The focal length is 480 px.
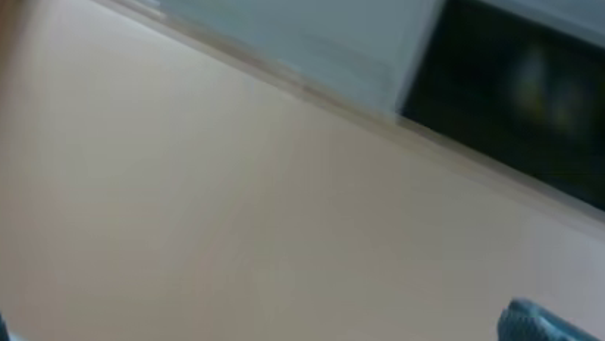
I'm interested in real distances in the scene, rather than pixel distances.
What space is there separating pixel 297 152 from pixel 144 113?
27.6 cm

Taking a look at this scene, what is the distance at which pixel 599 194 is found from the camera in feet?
5.877

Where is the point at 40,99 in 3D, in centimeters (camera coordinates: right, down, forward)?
(-46.1, -12.5, 79.2)

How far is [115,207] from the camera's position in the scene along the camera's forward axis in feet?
2.611

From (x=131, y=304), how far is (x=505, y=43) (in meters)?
1.653

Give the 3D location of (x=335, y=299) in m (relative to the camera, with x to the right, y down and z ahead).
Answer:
(0.053, 0.218, 0.824)

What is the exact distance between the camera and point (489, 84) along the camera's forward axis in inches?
72.29

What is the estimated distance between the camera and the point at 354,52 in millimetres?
1927

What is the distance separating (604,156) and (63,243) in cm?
181.1

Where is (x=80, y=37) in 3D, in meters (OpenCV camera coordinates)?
(-0.397, -0.237, 0.809)

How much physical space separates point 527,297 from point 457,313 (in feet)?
0.396

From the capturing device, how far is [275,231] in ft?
2.703

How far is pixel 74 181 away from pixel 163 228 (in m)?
0.176

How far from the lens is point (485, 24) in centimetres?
186.2

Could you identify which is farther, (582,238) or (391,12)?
(391,12)

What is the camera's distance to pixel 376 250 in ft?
2.740

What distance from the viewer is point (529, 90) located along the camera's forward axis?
72.16 inches

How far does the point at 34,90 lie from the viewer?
0.792 meters

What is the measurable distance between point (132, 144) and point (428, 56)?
4.420 ft

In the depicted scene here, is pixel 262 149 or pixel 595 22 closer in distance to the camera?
pixel 262 149

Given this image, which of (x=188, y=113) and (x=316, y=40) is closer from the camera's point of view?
(x=188, y=113)
